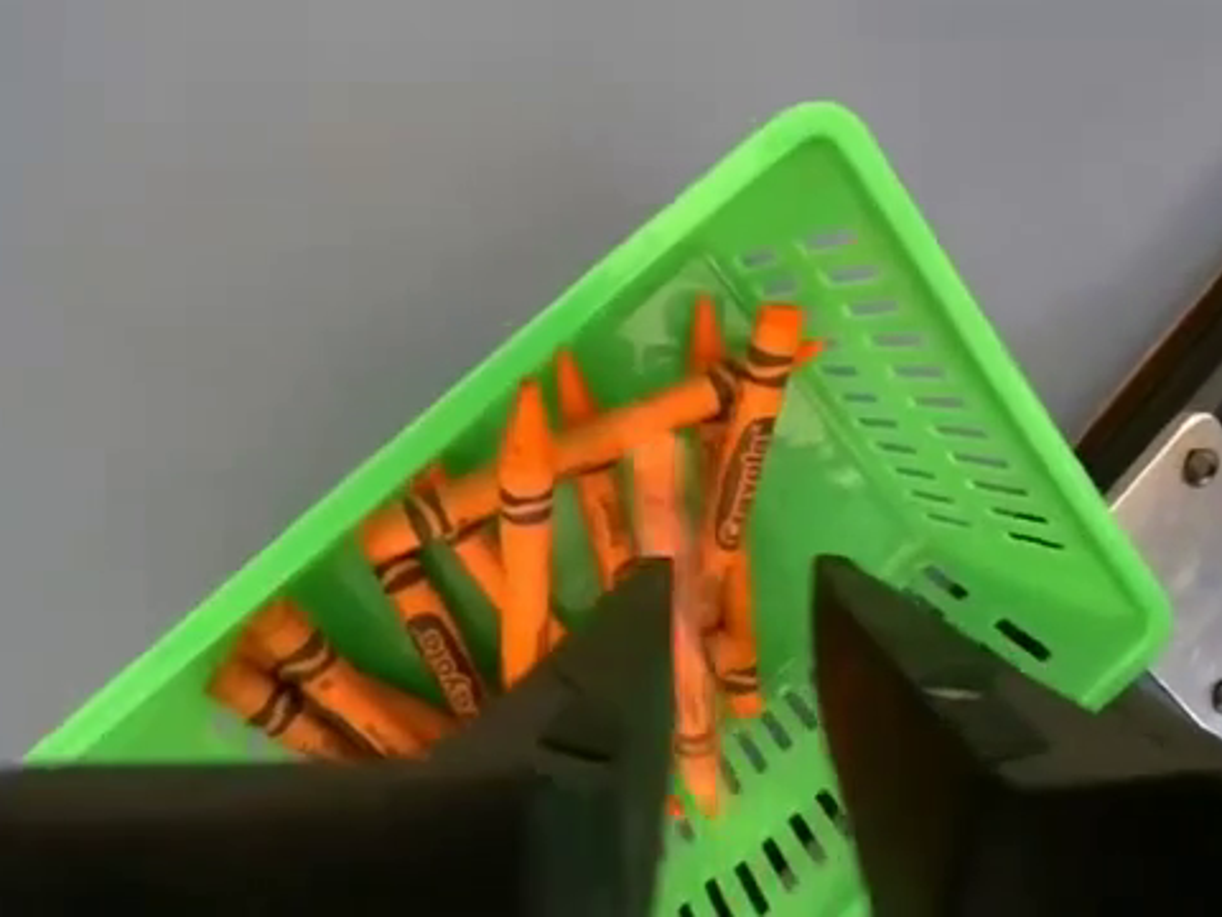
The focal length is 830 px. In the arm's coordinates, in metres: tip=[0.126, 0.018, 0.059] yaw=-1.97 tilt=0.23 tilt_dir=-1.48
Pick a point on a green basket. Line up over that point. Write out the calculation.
Green basket: at (943, 436)
Spot straight below the gripper: (672, 481)
Gap right in the picture: about 0.046 m
Gap up in the picture: about 0.011 m
Picture right, in the arm's axes = (cos(yaw), sin(yaw)) = (cos(-1.97), sin(-1.97)) = (-0.389, -0.921)
Picture up, in the arm's axes = (-sin(yaw), cos(yaw)) = (0.921, -0.389)
Move = gap right * picture right + gap up * picture up = 0.046 * (-0.389, -0.921) + 0.011 * (0.921, -0.389) = (-0.008, -0.047) m
New position = tip + move = (0.126, 0.018) + (-0.008, -0.047) = (0.118, -0.029) m
Distance to move = sqrt((-0.008)^2 + (-0.047)^2) = 0.048 m
Already lined up (within 0.02 m)? 0.048 >= 0.02, so no
